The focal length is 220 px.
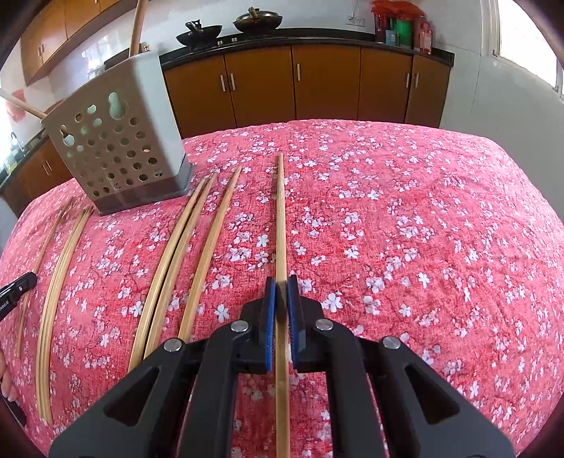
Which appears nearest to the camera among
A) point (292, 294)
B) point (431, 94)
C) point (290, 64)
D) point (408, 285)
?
point (292, 294)

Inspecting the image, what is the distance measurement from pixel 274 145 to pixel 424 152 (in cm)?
20.3

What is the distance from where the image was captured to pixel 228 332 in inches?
2.90

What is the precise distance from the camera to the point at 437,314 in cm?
10.3

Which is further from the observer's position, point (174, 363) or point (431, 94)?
point (431, 94)

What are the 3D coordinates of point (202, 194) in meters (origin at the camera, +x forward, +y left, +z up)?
(0.191, 0.073, 0.032)

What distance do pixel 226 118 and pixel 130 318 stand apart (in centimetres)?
137.4

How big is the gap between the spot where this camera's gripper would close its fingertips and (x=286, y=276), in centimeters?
0.8

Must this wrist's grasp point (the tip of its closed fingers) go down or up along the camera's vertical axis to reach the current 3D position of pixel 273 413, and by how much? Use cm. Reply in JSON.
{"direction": "down", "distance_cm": 5.9}

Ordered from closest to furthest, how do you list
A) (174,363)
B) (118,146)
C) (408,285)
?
(174,363) < (408,285) < (118,146)

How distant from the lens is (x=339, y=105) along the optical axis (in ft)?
3.974

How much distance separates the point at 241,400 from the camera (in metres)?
0.087

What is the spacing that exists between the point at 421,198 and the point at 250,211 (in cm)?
16.1

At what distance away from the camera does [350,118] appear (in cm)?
128.2

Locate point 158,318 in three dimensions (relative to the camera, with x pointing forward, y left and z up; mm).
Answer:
(116, 80, -58)

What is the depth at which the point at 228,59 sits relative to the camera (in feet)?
3.048

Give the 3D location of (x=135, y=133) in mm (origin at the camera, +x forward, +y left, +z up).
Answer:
(142, 125, 81)

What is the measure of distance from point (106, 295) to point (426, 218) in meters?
0.276

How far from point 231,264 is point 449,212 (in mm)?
199

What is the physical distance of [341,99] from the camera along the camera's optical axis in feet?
3.854

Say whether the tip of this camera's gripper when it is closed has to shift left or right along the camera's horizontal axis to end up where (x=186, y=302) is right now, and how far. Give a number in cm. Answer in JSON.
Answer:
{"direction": "left", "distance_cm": 6.3}

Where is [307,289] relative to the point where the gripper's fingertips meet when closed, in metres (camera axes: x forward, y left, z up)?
(0.000, -0.015, 0.000)

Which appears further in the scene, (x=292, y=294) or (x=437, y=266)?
(x=437, y=266)

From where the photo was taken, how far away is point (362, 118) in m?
1.279

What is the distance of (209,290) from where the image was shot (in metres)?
0.132

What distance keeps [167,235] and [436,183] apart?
0.883ft

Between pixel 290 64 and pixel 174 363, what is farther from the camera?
pixel 290 64
